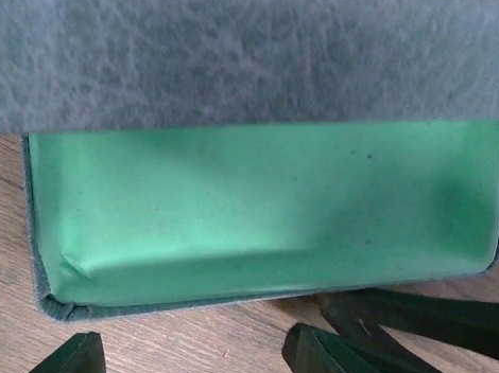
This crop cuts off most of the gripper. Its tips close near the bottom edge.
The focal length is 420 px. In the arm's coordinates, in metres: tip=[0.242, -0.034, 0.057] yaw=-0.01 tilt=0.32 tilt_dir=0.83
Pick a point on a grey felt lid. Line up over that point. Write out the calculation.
Grey felt lid: at (234, 56)
Spot straight below the gripper: (173, 285)
Offset right in the picture ≈ -0.004 m
Offset up in the picture ≈ 0.060 m
Picture right, in the arm's axes = (cos(yaw), sin(yaw)) = (cos(-0.01), sin(-0.01)) = (1.000, -0.010)
Picture up, in the arm's axes = (-sin(yaw), cos(yaw)) = (0.010, 1.000)
Move = offset right * picture right + offset up * picture up = -0.004 * (1.000, -0.010) + 0.060 * (0.010, 1.000) = (-0.003, 0.060) m
Target = tip + move = (0.242, -0.034) + (-0.003, 0.060) = (0.239, 0.026) m
Distance to move = sqrt((-0.003)^2 + 0.060^2) = 0.060 m
Lined up already (within 0.02 m)? 0.060 >= 0.02, so no
